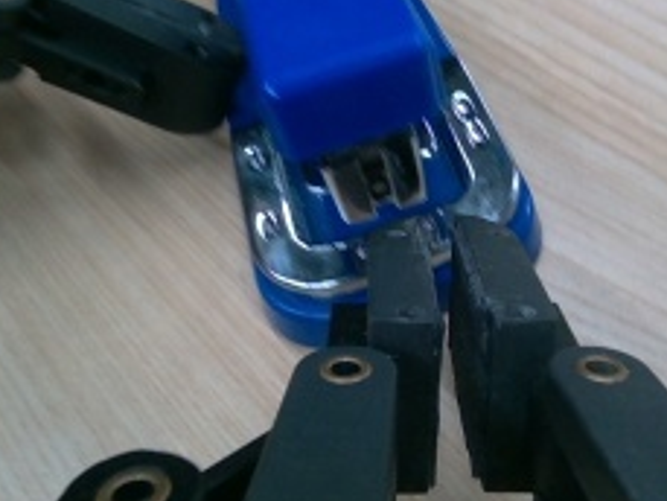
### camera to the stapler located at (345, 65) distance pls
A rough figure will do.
Somewhere near 0.08 m.

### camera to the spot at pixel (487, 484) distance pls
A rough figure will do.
Somewhere near 0.08 m.

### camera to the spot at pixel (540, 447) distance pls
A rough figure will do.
Somewhere near 0.07 m.

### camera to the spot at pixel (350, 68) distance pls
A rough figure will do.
Somewhere near 0.08 m.

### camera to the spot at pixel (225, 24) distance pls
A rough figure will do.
Somewhere near 0.14 m.

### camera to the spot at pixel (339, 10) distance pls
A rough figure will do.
Somewhere near 0.09 m.

